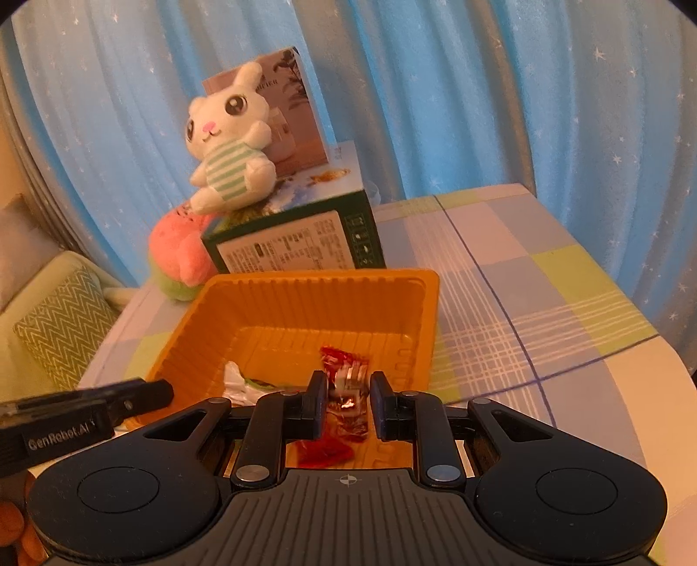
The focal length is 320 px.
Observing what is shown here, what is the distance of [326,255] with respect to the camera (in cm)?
37.7

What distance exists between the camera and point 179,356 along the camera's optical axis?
31.7 cm

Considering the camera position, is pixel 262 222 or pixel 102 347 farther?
pixel 102 347

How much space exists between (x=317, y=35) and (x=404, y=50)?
174 mm

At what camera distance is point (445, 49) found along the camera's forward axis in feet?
1.46

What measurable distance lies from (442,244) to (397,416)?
38.0cm

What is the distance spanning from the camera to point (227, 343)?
376mm

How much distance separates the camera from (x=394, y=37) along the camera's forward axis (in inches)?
17.63

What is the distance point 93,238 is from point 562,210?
5.328 feet

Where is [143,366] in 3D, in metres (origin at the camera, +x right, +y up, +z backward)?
(-0.303, -0.097, -0.407)

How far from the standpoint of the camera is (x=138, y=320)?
19.89 inches

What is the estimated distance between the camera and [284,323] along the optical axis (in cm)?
37.5

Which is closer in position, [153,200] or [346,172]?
[346,172]

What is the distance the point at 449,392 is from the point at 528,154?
1.478ft

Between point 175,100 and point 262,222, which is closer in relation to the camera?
point 262,222

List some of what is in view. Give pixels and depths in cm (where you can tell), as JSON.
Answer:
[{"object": "patterned cushion", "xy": [60, 322]}, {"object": "red-wrapped candy", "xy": [346, 383], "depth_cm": 13.3}, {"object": "white-wrapped snack", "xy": [237, 383], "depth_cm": 30.2}, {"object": "orange plastic tray", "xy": [304, 276], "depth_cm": 33.1}]

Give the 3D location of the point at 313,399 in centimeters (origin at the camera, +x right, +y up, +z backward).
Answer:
(-1.1, -3.1, -9.7)

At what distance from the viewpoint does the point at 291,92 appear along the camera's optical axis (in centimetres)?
37.1
